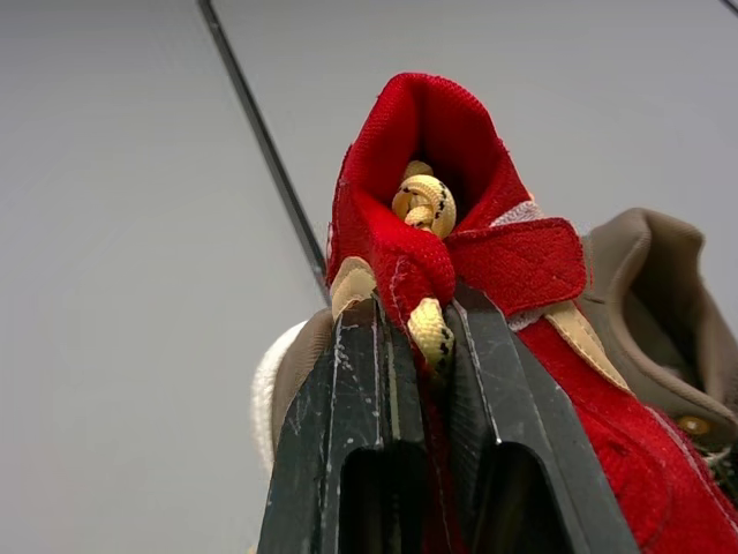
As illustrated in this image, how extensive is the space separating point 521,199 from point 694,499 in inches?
2.56

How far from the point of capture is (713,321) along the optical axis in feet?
0.68

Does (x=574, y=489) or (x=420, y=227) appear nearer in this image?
(x=574, y=489)

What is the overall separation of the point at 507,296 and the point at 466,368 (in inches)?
1.42

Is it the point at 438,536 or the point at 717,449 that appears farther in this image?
the point at 717,449

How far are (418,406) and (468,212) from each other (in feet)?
0.18

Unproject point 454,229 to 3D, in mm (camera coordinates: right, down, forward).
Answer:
(18, -10, 101)

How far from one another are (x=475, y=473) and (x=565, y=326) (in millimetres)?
49

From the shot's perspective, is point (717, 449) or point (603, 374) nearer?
point (603, 374)

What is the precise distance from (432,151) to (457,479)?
69mm

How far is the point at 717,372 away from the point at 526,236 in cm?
16.2

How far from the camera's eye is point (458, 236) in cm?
9.7

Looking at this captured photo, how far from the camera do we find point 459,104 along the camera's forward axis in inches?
3.81

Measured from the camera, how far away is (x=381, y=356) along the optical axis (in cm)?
7.0

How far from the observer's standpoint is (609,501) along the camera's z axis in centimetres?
5.6

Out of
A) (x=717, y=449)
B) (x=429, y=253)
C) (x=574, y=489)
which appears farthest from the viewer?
(x=717, y=449)

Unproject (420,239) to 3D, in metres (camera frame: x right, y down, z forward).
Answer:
(0.008, -0.006, 0.081)

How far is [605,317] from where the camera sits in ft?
0.63

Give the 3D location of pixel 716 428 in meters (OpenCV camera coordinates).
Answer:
(0.123, 0.056, 0.161)

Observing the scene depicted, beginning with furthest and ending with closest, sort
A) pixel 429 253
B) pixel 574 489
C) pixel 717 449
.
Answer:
1. pixel 717 449
2. pixel 429 253
3. pixel 574 489

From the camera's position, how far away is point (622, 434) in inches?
3.23

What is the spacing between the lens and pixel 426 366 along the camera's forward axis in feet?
0.24

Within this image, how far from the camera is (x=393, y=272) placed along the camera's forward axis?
0.259 feet
